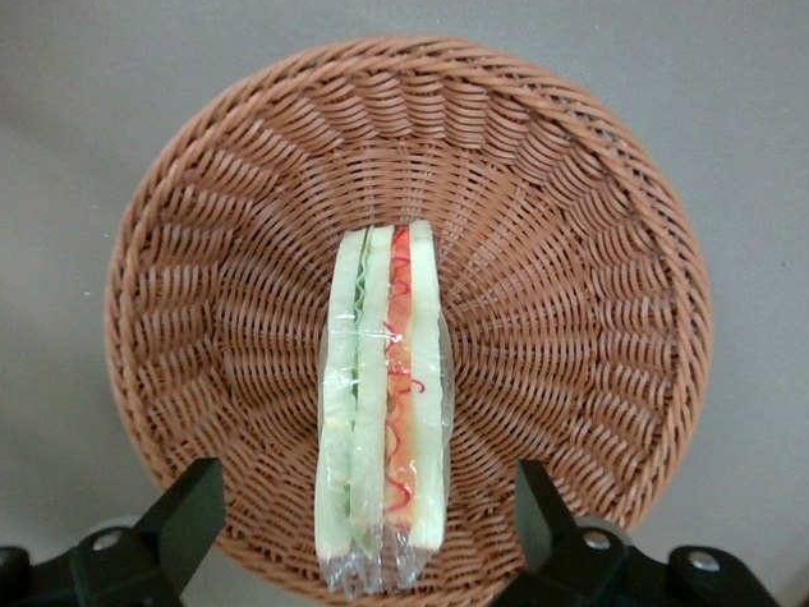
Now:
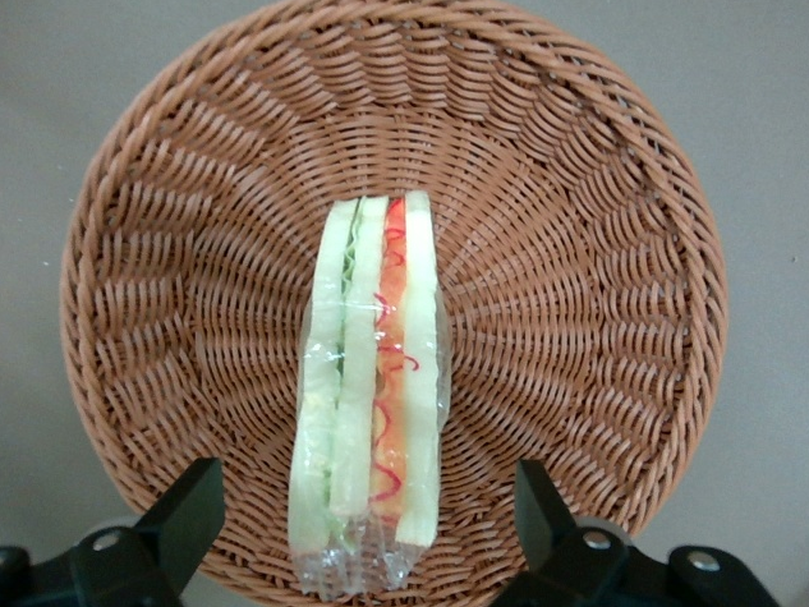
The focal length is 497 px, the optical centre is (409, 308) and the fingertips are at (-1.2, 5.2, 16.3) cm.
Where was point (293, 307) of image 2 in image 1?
[311, 327]
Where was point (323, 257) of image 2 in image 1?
[337, 287]
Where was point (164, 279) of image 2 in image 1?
[194, 306]
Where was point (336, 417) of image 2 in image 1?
[353, 438]
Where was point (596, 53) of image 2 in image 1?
[581, 92]
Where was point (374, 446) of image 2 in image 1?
[387, 463]
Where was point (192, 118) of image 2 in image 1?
[212, 164]
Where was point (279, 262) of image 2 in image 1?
[297, 287]
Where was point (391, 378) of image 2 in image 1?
[400, 401]
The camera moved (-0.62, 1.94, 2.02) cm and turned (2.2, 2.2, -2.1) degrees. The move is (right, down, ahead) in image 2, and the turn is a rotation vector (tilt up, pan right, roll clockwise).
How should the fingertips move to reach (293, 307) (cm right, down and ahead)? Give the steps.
Same point in image 1: (311, 327)
Lens distortion: small
Without the rotation = (311, 327) rotated by (-2.2, -2.2, 2.1) degrees = (290, 342)
Parallax in y = 342 - 307 = 35 px
Pixels from centre = 342 - 308 = 34 px
Depth = (focal length * move down - pixels from centre * move ahead) / parallax = (497 * 1.94 - 34 * 2.02) / 35 = (964.18 - 68.68) / 35 = 895.5 / 35 = 25.6 cm
Right of the camera = (x - centre x) * depth / focal length = (293 - 409) * 25.6 / 497 = -6.0 cm
Down from the camera = (y - centre y) * depth / focal length = (307 - 308) * 25.6 / 497 = -0.1 cm
From the fingertips = (right, down, depth) - fingertips = (-6.0, -0.1, 25.6) - (-1.2, 5.2, 16.3) = (-4.8, -5.3, 9.3) cm
Would the fingertips close on that exact spot? no
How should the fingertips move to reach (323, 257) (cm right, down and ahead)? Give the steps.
Same point in image 1: (337, 287)
Lens distortion: small
Without the rotation = (337, 287) rotated by (-2.2, -2.2, 2.1) degrees = (318, 303)
Parallax in y = 303 - 257 = 46 px
Pixels from centre = 303 - 308 = -5 px
Depth = (focal length * move down - pixels from centre * move ahead) / parallax = (497 * 1.94 - (-5) * 2.02) / 46 = (964.18 - (-10.1)) / 46 = 974.28 / 46 = 21.2 cm
Right of the camera = (x - centre x) * depth / focal length = (323 - 409) * 21.2 / 497 = -3.7 cm
Down from the camera = (y - centre y) * depth / focal length = (257 - 308) * 21.2 / 497 = -2.2 cm
From the fingertips = (right, down, depth) - fingertips = (-3.7, -2.2, 21.2) - (-1.2, 5.2, 16.3) = (-2.5, -7.4, 4.9) cm
Would the fingertips close on that exact spot? no
